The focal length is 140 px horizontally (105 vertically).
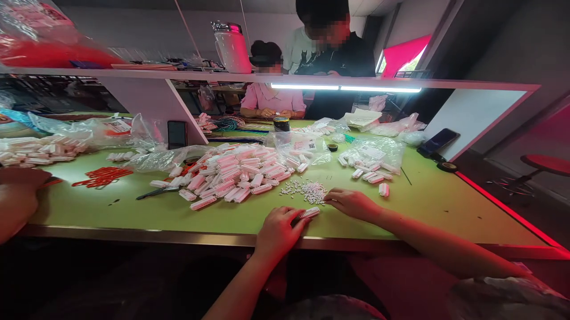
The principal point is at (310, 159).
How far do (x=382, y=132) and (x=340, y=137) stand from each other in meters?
0.30

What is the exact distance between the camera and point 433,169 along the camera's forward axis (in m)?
0.57

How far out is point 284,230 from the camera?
28.4cm

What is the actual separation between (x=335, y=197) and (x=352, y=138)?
20.45 inches

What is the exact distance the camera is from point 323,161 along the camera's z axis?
53.8cm

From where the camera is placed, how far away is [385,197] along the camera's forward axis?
42.8 cm

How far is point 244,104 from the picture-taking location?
3.493ft

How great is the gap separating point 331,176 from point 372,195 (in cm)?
14.7

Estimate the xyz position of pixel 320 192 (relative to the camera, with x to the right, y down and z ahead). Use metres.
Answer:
(0.029, 0.131, 0.428)

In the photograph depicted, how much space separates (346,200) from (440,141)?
2.997ft

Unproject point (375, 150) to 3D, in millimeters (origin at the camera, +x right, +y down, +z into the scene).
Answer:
(270, -50, 599)

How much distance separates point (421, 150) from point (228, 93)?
3328 millimetres

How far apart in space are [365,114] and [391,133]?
0.715ft

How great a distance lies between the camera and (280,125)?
58.1cm

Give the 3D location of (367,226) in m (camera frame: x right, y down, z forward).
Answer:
(0.140, 0.219, 0.354)

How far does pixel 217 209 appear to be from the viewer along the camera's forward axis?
383 mm

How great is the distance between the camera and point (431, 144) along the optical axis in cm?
92.8

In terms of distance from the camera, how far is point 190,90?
2.03 m
